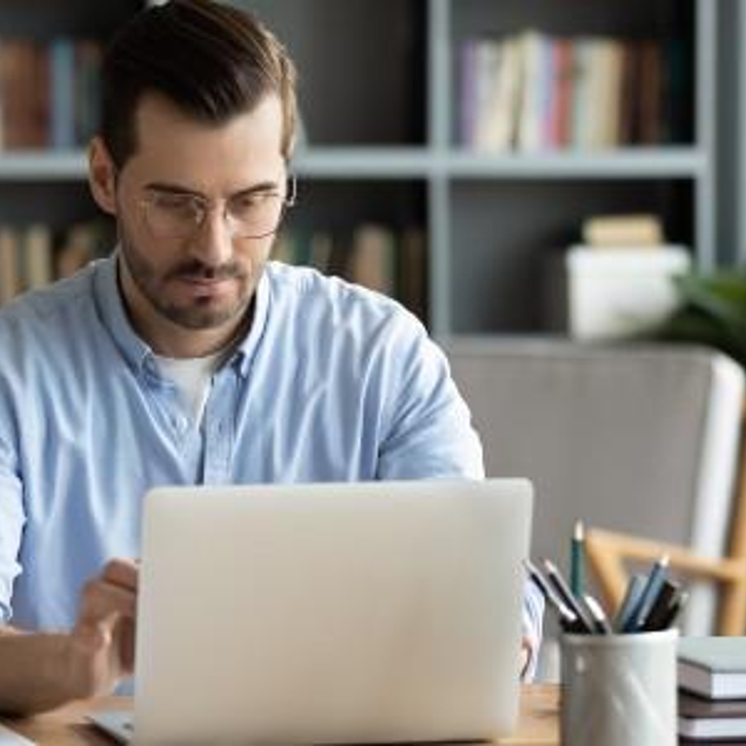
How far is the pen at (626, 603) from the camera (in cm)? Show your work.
Edges: (643, 574), (617, 633)
True size across the view: about 4.6 cm
Apparent size = sqrt((643 - 617)^2 + (633 - 574)^2) = 64 px
Focal length: about 2550 px
Distance from the camera = focal length * true size / apparent size = 2550 * 4.6 / 64 = 183.3 cm
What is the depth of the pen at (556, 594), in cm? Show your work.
Edges: (532, 560), (577, 634)
True size across the view: about 6.1 cm
Apparent size = sqrt((577 - 532)^2 + (634 - 560)^2) = 87 px
Distance from the camera = focal length * true size / apparent size = 2550 * 6.1 / 87 = 178.8 cm
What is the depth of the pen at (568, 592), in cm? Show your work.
Edges: (542, 560), (601, 631)
True size across the view: about 6.6 cm
Apparent size = sqrt((601 - 542)^2 + (631 - 560)^2) = 92 px
Distance from the camera = focal length * true size / apparent size = 2550 * 6.6 / 92 = 182.9 cm
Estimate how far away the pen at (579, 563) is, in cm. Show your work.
Edges: (578, 521), (578, 596)
True size across the view: about 5.5 cm
Apparent size = 596 - 521 = 75 px
Distance from the camera = focal length * true size / apparent size = 2550 * 5.5 / 75 = 187.0 cm
